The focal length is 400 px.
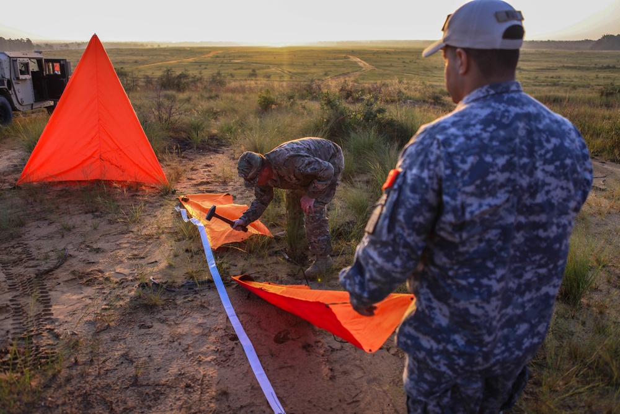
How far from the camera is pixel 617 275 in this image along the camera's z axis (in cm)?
352

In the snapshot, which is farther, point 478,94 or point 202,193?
point 202,193

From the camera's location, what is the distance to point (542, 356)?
2623mm

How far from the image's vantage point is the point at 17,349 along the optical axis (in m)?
2.53

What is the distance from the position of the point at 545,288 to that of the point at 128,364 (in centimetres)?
247

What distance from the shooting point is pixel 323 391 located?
2.42 metres

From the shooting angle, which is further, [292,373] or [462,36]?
[292,373]

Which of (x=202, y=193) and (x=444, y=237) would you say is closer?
(x=444, y=237)

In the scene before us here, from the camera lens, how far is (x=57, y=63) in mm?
10961

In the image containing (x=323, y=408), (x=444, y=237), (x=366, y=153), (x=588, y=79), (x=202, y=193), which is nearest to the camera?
(x=444, y=237)

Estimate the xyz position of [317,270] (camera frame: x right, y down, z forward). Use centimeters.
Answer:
(7, 58, 358)

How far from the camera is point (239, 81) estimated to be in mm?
25219

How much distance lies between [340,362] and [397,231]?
5.87 feet

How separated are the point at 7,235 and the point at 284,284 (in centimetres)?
306

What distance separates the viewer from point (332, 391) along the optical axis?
2422 mm

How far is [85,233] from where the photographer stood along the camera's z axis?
14.0 feet

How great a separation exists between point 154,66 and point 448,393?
44.7m

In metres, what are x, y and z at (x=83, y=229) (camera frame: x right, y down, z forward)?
(-2.52, 0.25, 4.39)

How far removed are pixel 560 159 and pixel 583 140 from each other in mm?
263

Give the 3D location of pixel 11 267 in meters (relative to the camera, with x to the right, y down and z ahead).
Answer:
(-2.72, 0.55, 3.60)

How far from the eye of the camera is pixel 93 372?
2.48m

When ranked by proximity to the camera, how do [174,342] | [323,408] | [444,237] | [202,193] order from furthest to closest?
[202,193] → [174,342] → [323,408] → [444,237]

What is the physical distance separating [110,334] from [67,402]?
0.60 m
